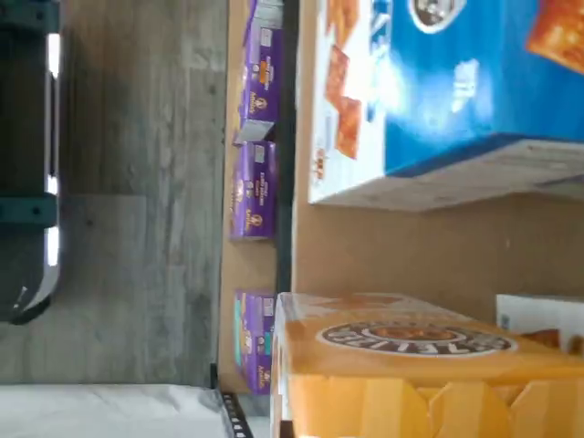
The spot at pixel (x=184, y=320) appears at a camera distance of 103.1 cm.
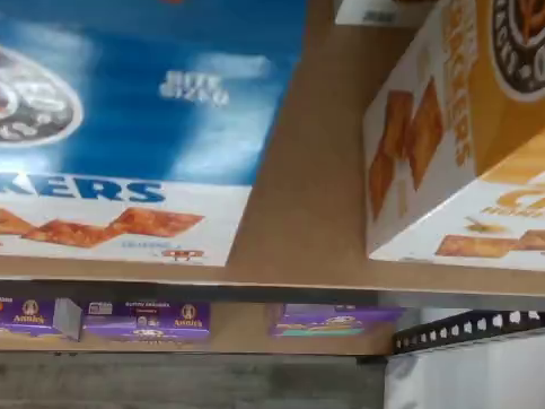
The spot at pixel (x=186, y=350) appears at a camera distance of 96.6 cm.
